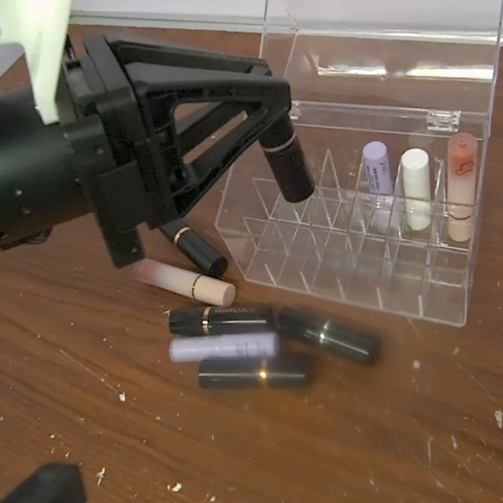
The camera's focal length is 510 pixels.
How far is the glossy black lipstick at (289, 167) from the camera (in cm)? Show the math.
Actual size ≈ 4.5 cm
Edges: (273, 125), (303, 201)
Size in pixels = √((303 - 273)² + (201 - 125)²) = 82 px
Depth = focal length × actual size / size in pixels = 510 × 4.5 / 82 = 28.0 cm
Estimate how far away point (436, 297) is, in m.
0.366
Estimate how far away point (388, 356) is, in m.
0.365
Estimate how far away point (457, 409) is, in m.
0.334
